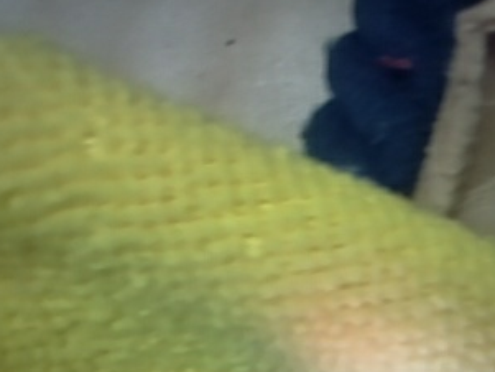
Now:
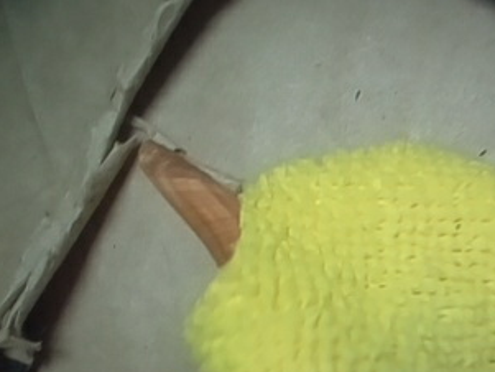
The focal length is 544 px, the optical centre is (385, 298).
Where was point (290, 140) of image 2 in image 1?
out of view
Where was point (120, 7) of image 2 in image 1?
out of view
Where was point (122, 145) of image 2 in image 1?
out of view
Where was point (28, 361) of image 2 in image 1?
out of view
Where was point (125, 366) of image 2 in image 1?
out of view
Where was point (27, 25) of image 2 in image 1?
out of view
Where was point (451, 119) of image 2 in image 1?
out of view
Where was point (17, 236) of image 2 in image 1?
out of view
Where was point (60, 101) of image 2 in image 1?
out of view
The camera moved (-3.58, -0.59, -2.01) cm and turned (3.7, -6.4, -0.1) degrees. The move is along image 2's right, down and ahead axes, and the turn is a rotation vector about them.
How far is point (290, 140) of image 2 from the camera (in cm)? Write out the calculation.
In image 1: out of view, so can't triangulate
Depth by eye ~ 11.6 cm
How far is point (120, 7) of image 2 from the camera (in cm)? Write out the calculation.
In image 1: out of view, so can't triangulate
Depth by eye ~ 12.0 cm
